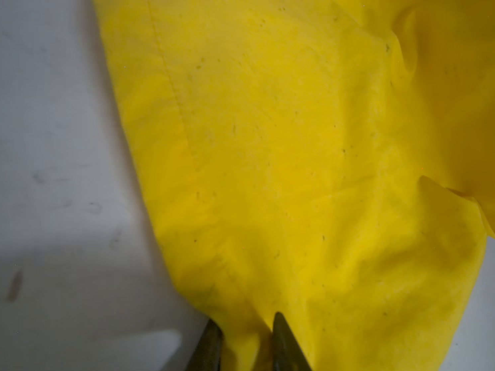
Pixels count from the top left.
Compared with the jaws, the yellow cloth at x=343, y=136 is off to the right.
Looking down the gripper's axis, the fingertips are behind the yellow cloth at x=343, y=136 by 0.078 m.
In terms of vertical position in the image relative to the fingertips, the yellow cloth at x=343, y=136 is further up.
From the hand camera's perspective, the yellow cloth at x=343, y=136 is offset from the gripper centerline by 0.055 m up.
